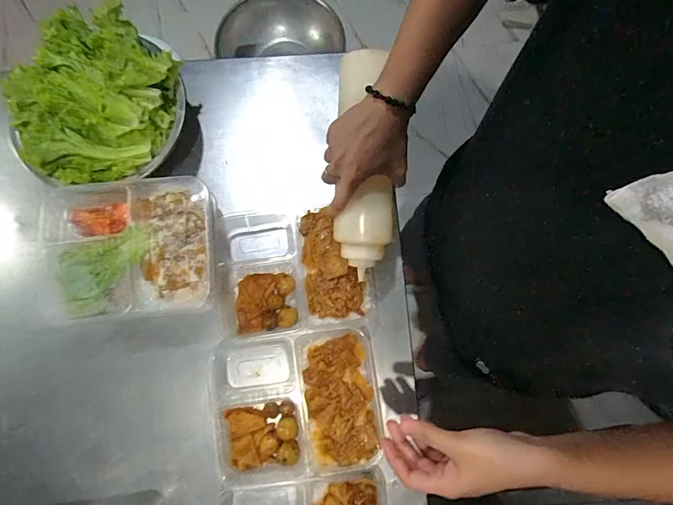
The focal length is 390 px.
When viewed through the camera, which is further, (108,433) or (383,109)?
(108,433)

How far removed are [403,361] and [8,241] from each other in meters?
0.62

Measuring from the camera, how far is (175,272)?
49.8 centimetres

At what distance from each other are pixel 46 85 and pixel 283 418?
0.54 metres

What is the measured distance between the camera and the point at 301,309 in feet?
1.79

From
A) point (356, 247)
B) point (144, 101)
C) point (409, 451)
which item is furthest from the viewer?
point (144, 101)

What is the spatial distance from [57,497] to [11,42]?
75.07 inches

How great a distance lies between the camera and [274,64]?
0.64m

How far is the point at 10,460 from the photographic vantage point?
52.5cm

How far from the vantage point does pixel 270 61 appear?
0.64 meters

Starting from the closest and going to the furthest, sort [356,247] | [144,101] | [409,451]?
[409,451] → [356,247] → [144,101]

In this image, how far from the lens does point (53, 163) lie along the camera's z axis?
0.53m

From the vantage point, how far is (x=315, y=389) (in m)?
0.51

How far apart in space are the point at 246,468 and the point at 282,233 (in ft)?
1.07

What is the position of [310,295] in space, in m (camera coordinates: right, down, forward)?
(-0.036, 0.060, 0.537)

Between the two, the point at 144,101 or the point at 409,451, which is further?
the point at 144,101

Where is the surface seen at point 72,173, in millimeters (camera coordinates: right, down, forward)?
(-362, -109, 534)

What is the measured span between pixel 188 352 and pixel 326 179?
0.32 metres

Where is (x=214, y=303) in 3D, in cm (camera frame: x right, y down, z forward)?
(-16.1, 6.7, 51.3)

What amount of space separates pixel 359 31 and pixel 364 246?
1.29 m

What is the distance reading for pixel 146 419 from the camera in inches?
21.34

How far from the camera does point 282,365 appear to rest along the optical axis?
0.55 metres
